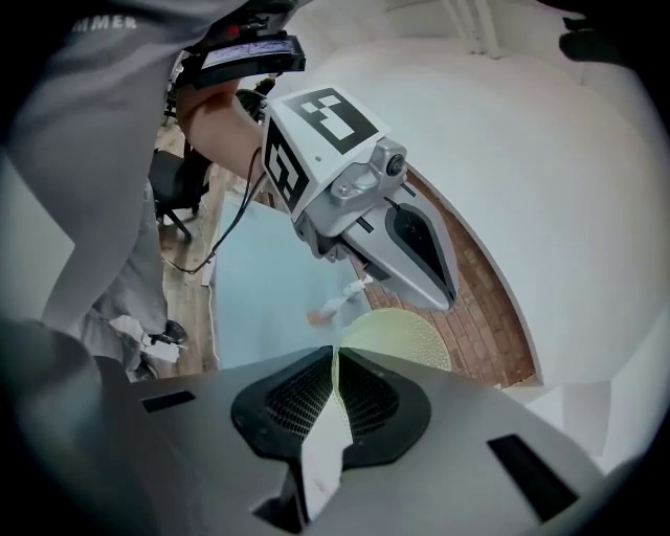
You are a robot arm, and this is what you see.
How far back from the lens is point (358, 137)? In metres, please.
0.090 m

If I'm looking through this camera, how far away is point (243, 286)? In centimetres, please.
44.2 cm

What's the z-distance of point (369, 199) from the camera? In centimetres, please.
11.3 cm

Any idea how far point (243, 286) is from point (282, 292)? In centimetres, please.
13.6 cm

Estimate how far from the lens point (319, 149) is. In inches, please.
3.2 in

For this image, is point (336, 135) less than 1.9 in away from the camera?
no

